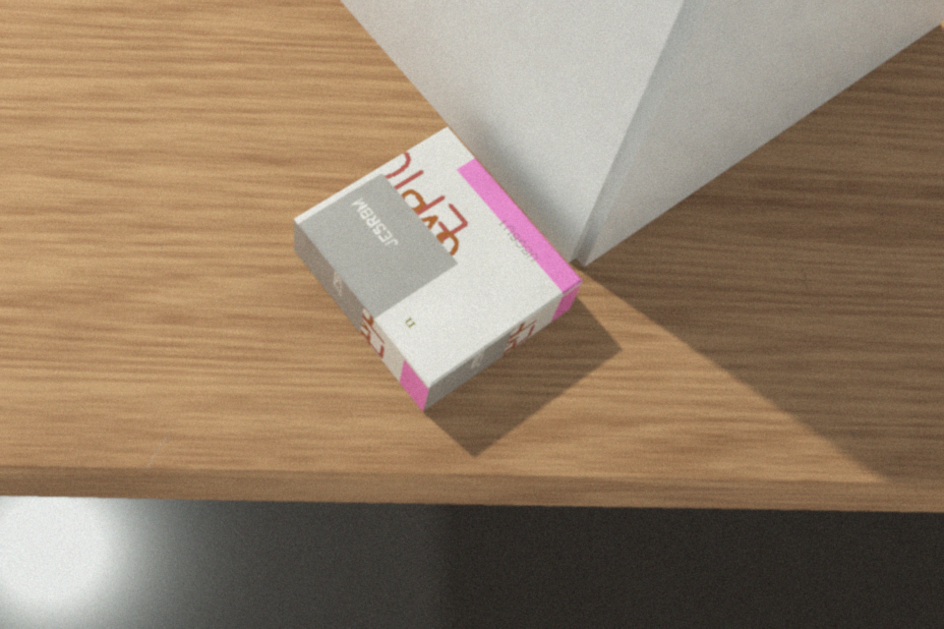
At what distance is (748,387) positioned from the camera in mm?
426

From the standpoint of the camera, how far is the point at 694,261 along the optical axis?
445 mm

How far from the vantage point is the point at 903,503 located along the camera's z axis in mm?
436

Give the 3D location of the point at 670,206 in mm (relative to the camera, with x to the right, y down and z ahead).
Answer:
(73, -39, 451)

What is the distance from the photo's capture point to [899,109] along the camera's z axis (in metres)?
0.486

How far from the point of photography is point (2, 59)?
1.453ft

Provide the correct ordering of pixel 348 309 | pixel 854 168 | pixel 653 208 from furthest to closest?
pixel 854 168 → pixel 653 208 → pixel 348 309

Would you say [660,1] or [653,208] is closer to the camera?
[660,1]

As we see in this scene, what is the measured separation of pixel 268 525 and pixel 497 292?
82.6cm

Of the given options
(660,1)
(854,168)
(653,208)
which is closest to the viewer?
(660,1)

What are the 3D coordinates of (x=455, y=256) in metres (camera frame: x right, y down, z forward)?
(-0.005, -0.019, 0.406)

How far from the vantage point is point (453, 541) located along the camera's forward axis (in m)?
1.193

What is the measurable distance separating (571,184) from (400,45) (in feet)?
0.308

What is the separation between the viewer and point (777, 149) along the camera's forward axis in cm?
47.0

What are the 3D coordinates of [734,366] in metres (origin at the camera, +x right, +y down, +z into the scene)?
(0.091, 0.018, 0.429)

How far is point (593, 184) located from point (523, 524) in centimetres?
85.2

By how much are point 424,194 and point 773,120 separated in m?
0.135

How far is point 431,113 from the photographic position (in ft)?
1.499

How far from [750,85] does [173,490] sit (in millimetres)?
228

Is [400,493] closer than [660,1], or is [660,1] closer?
[660,1]

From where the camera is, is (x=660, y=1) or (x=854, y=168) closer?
(x=660, y=1)

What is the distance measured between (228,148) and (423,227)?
0.083 m

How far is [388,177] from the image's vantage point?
416 millimetres
